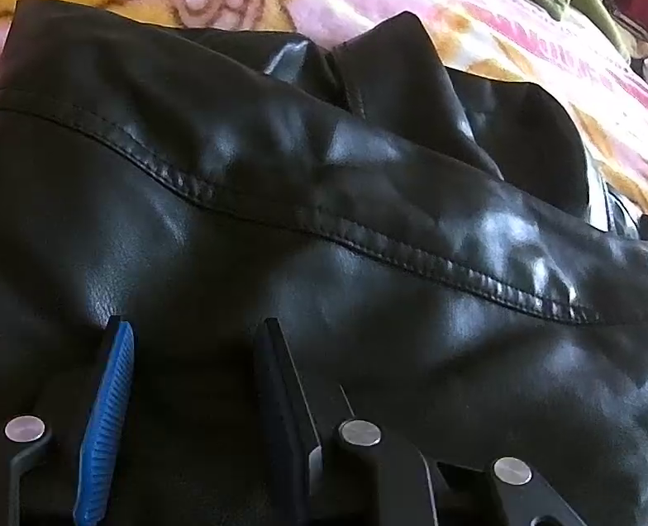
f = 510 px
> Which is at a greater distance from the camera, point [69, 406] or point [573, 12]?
Point [573, 12]
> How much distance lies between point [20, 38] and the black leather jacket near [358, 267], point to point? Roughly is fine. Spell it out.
One hundred twenty-seven millimetres
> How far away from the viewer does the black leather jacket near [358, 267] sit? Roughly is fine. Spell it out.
One hundred thirty-four millimetres
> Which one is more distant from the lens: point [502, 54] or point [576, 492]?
Point [502, 54]
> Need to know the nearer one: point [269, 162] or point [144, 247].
Point [144, 247]
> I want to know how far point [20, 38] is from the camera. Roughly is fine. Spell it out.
One hundred thirty millimetres
